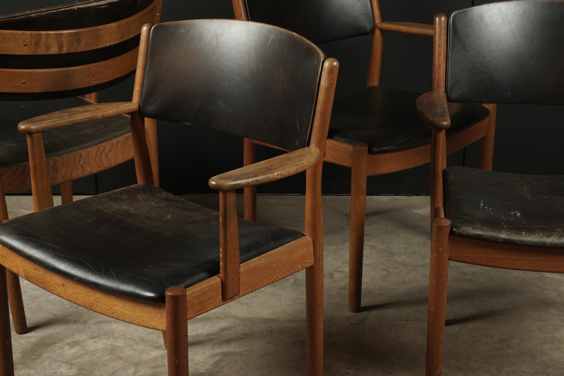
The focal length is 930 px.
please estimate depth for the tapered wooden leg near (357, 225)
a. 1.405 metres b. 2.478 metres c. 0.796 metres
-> b
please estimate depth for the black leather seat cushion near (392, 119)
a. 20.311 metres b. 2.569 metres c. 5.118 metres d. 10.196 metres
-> b
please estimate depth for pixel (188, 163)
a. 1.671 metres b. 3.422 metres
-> b
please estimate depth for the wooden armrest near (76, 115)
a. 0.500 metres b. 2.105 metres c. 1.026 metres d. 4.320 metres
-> b
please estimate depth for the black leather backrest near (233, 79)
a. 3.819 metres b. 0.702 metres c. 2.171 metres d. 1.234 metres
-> c
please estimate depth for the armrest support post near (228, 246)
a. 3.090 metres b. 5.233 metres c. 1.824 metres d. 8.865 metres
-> c
